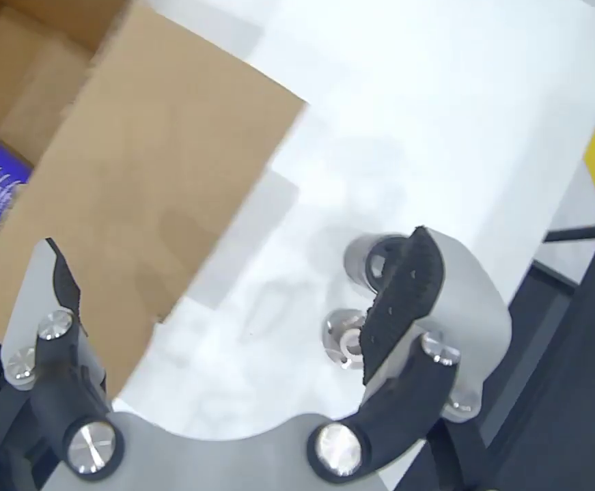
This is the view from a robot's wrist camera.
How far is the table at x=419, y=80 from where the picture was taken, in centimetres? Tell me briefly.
Approximately 33.6 cm.
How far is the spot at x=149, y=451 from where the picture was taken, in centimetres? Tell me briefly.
Approximately 5.6 cm.
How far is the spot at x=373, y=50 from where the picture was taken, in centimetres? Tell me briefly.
Approximately 33.3 cm.
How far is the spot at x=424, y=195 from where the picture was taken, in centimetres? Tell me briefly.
Approximately 33.9 cm.
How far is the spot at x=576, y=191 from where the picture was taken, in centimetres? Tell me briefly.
Approximately 100.9 cm.
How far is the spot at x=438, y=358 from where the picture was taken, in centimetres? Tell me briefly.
Approximately 7.8 cm.
